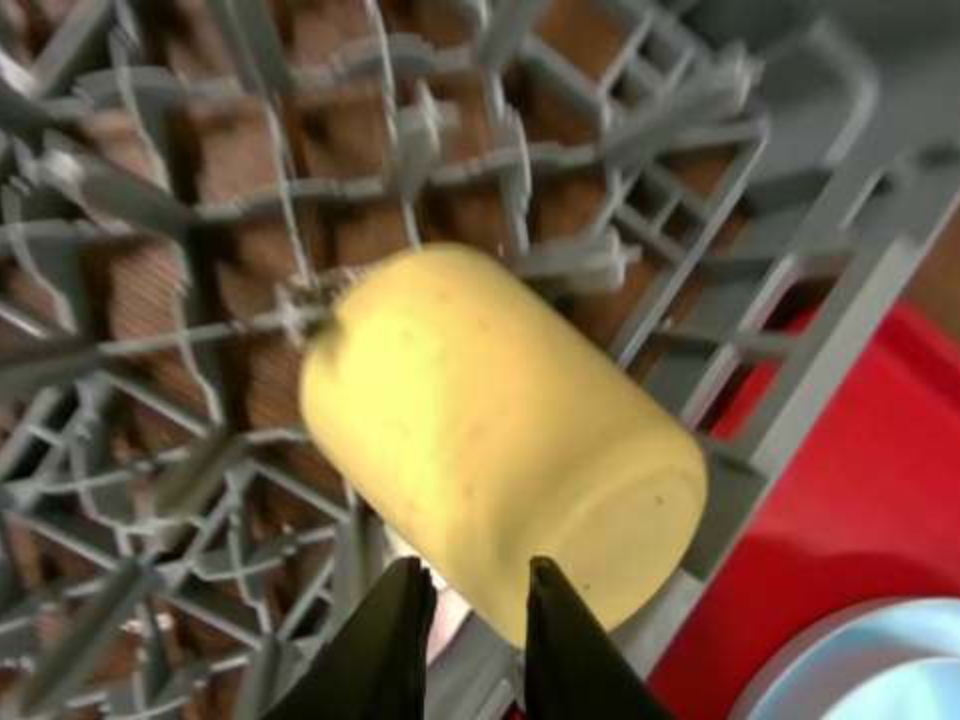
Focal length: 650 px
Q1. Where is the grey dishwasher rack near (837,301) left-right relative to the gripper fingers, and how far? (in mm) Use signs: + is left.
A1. -90

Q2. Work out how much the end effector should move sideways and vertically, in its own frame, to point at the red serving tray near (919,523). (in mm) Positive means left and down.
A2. -192, 114

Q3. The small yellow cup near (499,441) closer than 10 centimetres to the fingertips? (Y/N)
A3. Y

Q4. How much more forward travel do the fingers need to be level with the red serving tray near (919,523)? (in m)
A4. 0.150

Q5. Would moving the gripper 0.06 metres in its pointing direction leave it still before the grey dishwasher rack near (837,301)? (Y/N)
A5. Y

